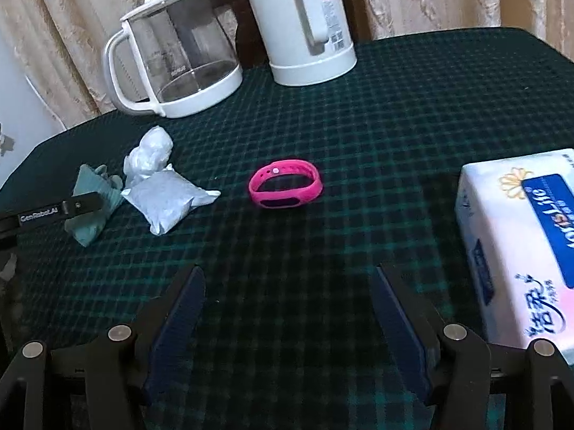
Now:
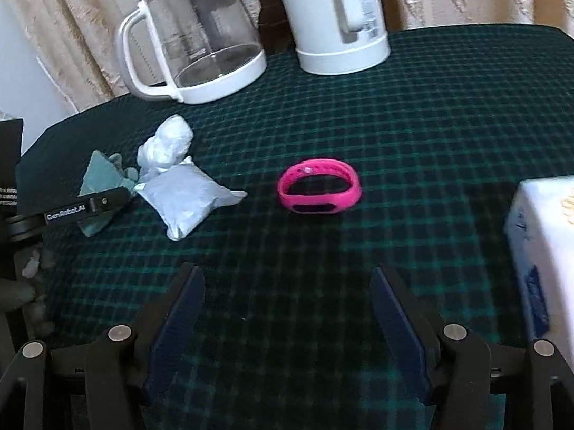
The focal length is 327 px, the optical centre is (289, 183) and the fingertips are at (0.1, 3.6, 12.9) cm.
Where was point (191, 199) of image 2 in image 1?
[171, 200]
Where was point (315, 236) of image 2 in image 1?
[281, 227]
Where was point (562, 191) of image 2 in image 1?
[501, 169]
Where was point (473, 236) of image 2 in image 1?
[426, 219]
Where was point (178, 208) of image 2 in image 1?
[160, 208]
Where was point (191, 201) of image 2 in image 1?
[171, 201]
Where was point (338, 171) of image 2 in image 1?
[302, 170]
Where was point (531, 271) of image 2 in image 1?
[476, 245]
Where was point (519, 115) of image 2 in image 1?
[476, 111]
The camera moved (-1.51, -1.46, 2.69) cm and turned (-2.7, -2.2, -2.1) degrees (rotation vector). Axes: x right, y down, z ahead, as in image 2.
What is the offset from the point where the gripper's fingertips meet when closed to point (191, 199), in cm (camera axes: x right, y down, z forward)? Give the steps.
In image 1: (171, 200)
Lens distortion: small
Without the rotation = (171, 200) rotated by (2.7, 2.2, 2.1) degrees = (185, 180)
Shift in y = 180 - 199 = -19 px
Pixels from centre = 180 - 183 = -3 px
Depth = (focal length * move down - pixels from centre * move ahead) / shift = (327 * (-1.46) - (-3) * 2.69) / (-19) = (-477.42 - (-8.07)) / (-19) = -469.35 / (-19) = 24.7 cm
Right of the camera ~ -7.7 cm
Down from the camera ~ 1.2 cm
From the fingertips = (right, down, depth) - fingertips = (-7.7, 1.2, 24.7) - (0.1, 3.6, 12.9) = (-7.8, -2.4, 11.8) cm
Between the fingers? no
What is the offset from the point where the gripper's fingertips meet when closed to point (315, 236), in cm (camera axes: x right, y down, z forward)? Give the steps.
In image 1: (281, 227)
Lens distortion: small
Without the rotation = (281, 227) rotated by (2.7, 2.2, 2.1) degrees = (292, 211)
Shift in y = 211 - 236 = -25 px
Pixels from centre = 211 - 183 = 28 px
Depth = (focal length * move down - pixels from centre * move ahead) / shift = (327 * (-1.46) - 28 * 2.69) / (-25) = (-477.42 - 75.32) / (-25) = -552.74 / (-25) = 22.1 cm
Right of the camera = (x - centre x) * depth / focal length = (315 - 289) * 22.1 / 327 = 1.8 cm
Down from the camera = (y - centre y) * depth / focal length = (236 - 183) * 22.1 / 327 = 3.6 cm
From the fingertips = (right, down, depth) - fingertips = (1.8, 3.6, 22.1) - (0.1, 3.6, 12.9) = (1.7, 0.0, 9.2) cm
Between the fingers? no
